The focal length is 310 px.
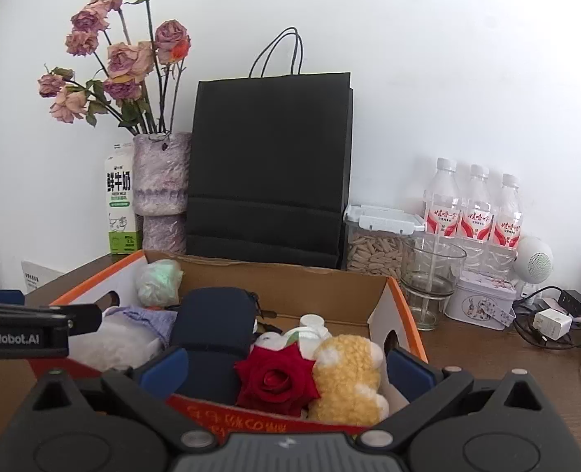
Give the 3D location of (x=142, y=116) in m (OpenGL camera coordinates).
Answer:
(-0.260, 0.222, -0.475)

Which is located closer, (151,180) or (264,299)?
(264,299)

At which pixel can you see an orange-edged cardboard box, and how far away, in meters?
[404, 309], 0.270 meters

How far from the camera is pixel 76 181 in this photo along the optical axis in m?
0.716

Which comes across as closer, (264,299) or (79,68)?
(264,299)

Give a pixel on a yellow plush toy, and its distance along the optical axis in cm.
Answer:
[349, 375], 19.9 cm

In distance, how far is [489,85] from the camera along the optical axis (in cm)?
41.6

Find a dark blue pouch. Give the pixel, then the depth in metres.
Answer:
(213, 321), 0.241 metres

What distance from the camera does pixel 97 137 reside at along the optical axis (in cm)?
66.2

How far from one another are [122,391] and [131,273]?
333 mm

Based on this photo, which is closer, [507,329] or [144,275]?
[144,275]

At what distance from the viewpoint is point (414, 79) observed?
1.498ft

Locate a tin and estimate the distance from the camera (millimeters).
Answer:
[480,301], 374 millimeters

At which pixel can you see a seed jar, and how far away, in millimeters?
(377, 239), 428 millimeters

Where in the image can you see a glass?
(431, 284)

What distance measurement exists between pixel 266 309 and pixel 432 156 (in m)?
0.377

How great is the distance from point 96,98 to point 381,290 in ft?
2.012

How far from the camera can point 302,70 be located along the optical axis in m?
0.504

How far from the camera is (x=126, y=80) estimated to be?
1.242ft

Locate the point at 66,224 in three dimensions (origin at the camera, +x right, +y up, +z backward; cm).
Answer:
(-69.1, 5.9, -76.6)

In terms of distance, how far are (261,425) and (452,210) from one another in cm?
43.0

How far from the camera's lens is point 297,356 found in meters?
0.204

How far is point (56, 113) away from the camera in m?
0.394
